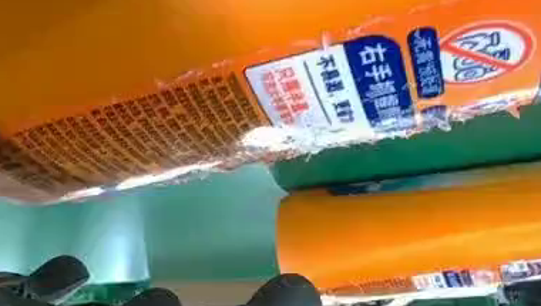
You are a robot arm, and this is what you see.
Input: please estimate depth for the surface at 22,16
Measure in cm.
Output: That's 11.6 centimetres.
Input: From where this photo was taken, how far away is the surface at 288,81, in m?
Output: It's roughly 0.120 metres from the lens.
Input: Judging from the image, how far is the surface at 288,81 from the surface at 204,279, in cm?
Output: They're about 76.6 centimetres apart.
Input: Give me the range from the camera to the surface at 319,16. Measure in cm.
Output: I'd say 10.8 centimetres.
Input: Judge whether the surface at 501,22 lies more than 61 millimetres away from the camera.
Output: Yes.
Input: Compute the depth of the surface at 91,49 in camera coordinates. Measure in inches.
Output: 4.5 inches from the camera.
